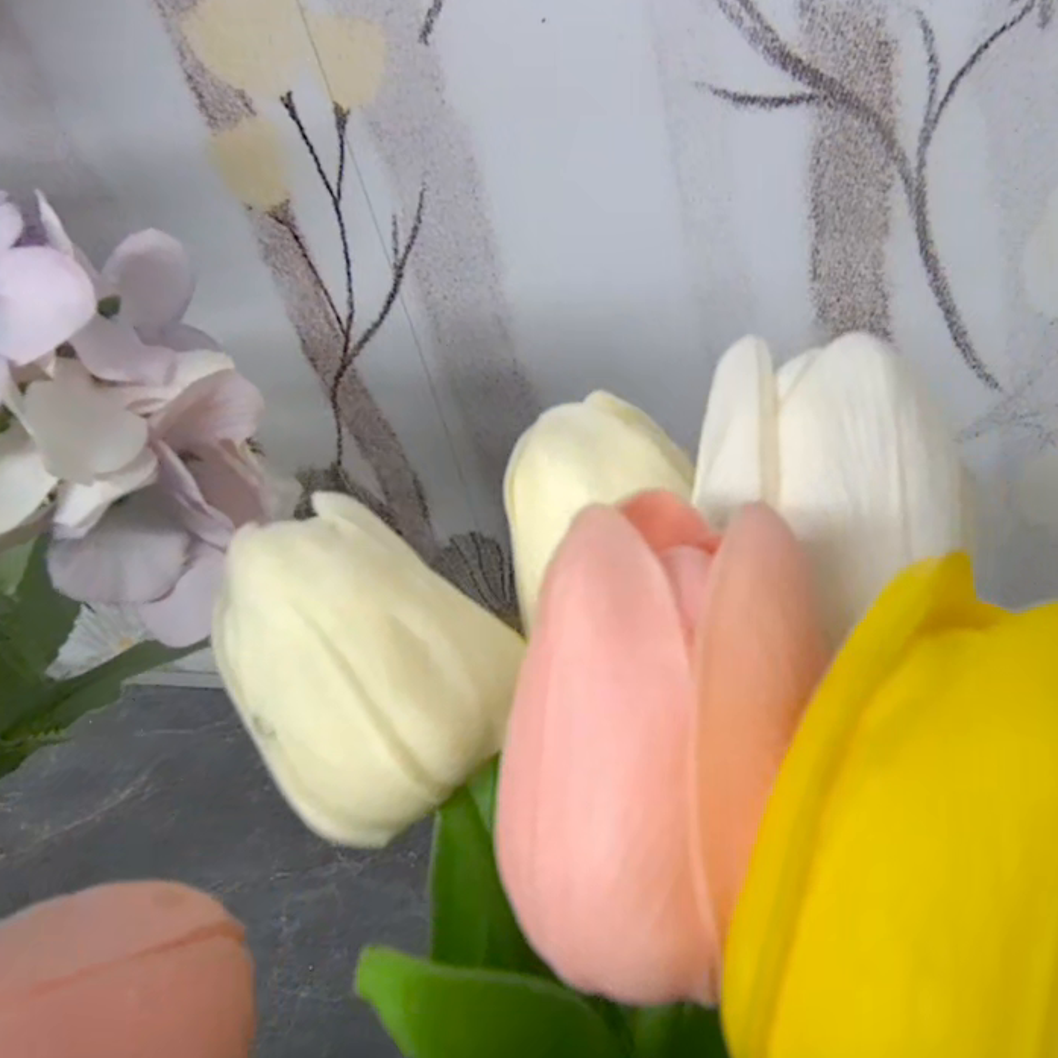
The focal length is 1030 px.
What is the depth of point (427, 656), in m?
0.130
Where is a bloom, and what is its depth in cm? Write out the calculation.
Location: (362, 661)
Opposite edges: (236, 537), (461, 783)
Span in pixels = sqrt((461 - 236)^2 + (783 - 537)^2) = 333 px
Actual span: about 4.1 cm
Depth = focal length * actual span / span in pixels = 1030 * 4.1 / 333 = 12.7 cm
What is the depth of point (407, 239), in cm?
45.6
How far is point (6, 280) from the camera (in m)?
0.170
